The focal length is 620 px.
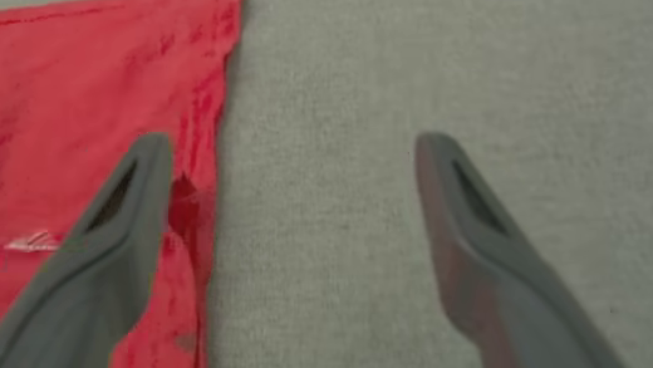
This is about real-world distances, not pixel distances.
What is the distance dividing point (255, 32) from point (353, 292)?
151 millimetres

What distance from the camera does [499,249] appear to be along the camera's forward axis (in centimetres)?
8.4

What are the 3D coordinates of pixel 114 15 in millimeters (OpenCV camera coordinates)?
(-120, -95, 330)

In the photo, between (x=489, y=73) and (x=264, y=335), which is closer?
(x=264, y=335)

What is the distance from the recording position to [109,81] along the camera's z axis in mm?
291

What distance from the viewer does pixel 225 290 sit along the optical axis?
224 mm

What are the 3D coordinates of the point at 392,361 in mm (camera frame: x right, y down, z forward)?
(21, 56, 205)

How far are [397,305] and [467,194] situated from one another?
0.414ft

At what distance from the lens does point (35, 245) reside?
23.1cm

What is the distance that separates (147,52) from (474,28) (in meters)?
0.161

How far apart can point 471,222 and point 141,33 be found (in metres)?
0.270

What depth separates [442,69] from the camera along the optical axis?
274mm

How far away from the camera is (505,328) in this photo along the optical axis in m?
0.077

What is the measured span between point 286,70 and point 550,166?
0.122 metres

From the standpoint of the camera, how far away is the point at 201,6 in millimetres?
313

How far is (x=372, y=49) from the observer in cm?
28.7

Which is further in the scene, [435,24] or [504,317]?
[435,24]

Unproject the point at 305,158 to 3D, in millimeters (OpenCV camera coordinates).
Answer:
(-9, -11, 252)

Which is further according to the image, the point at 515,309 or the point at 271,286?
the point at 271,286

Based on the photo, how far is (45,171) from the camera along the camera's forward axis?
26.2cm

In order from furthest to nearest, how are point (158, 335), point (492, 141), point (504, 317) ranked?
1. point (492, 141)
2. point (158, 335)
3. point (504, 317)

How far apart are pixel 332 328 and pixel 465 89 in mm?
119

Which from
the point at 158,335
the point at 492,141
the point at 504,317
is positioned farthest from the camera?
the point at 492,141
